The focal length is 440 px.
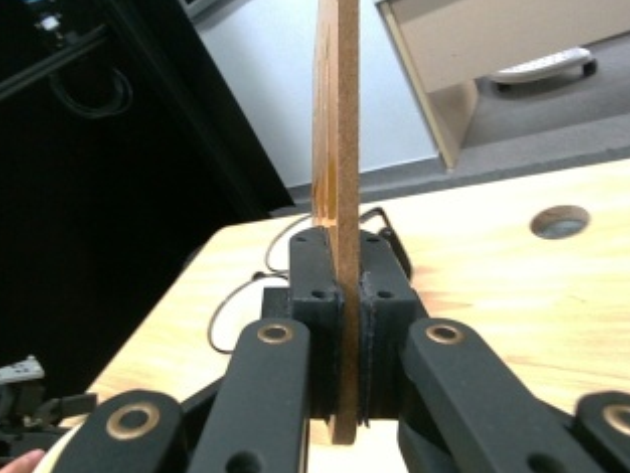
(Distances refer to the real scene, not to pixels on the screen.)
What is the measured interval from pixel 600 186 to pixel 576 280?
0.12 metres

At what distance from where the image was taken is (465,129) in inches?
72.91

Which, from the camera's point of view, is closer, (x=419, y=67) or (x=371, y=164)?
(x=419, y=67)

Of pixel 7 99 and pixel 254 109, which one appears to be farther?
pixel 254 109

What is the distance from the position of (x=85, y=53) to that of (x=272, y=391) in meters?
1.69

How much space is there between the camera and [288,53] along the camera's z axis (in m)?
1.63

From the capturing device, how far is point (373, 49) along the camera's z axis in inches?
59.13

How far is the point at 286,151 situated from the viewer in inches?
77.33

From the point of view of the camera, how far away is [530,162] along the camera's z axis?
147.9cm

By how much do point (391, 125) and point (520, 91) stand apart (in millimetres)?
634

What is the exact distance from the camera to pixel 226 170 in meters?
1.71

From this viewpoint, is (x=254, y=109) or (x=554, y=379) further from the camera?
(x=254, y=109)

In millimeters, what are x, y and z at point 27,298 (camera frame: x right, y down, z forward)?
(-844, 183, 1240)

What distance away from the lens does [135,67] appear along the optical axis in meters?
1.54

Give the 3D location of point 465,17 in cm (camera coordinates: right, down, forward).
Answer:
(45.1, -65.8, 132.0)

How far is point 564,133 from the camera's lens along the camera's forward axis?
4.921ft

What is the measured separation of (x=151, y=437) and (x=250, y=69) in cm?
183.9
